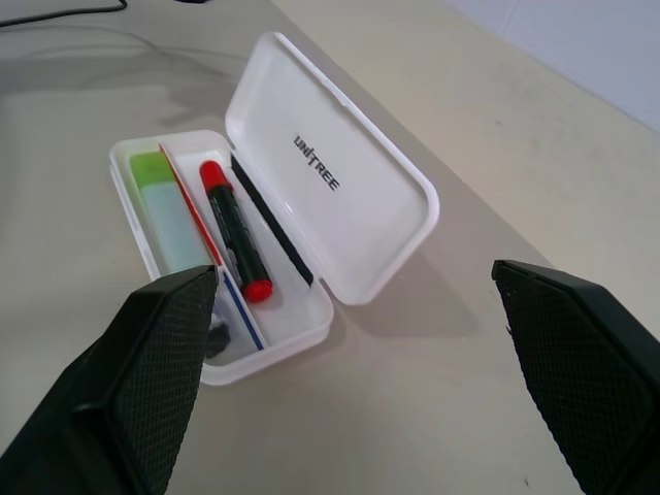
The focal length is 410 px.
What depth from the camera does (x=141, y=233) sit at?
10.26 inches

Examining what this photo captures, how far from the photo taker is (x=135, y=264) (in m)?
0.249

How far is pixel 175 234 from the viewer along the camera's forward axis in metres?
0.262

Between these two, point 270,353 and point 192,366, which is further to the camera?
point 270,353

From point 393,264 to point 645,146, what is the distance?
510 mm

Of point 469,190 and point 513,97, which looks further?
point 513,97

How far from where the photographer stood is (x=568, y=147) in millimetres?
487

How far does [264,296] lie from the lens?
0.250 metres

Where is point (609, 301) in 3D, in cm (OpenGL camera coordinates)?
(5.0, -0.9, -7.0)

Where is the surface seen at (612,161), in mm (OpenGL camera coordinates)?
(347, 104, -486)

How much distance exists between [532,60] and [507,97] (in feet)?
0.669

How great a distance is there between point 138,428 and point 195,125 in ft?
1.113

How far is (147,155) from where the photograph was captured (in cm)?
29.3

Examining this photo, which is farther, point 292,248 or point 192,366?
point 292,248

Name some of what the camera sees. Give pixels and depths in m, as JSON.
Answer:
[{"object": "case", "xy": [340, 197], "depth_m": 0.255}]

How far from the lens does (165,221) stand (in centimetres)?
26.7

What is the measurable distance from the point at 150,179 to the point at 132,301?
0.233 metres

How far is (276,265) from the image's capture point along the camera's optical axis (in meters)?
0.276
